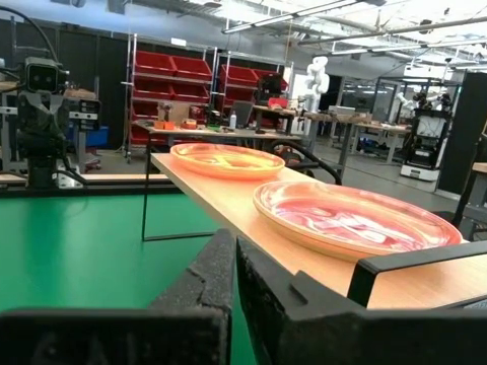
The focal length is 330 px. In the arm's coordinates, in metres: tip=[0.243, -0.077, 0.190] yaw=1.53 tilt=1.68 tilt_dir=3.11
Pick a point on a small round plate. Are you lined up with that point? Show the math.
Small round plate: at (352, 223)
Going straight down, the gripper lands: below the picture
Error right in the picture ≈ 0.119 m
Error up in the picture ≈ 0.147 m
Picture right, in the arm's axes = (cos(yaw), sin(yaw)) = (cos(1.53), sin(1.53)) = (0.041, 0.999)
Picture up, in the arm's axes = (-sin(yaw), cos(yaw)) = (-0.999, 0.041)
Move = error right × picture right + error up × picture up = 0.119 × (0.041, 0.999) + 0.147 × (-0.999, 0.041) = (-0.142, 0.125) m
Target = tip + move = (0.243, -0.077) + (-0.142, 0.125) = (0.101, 0.048) m
Distance to move = √((-0.142)² + 0.125²) = 0.189 m
Lined up (within 0.02 m)? 0.189 ≥ 0.02, so no
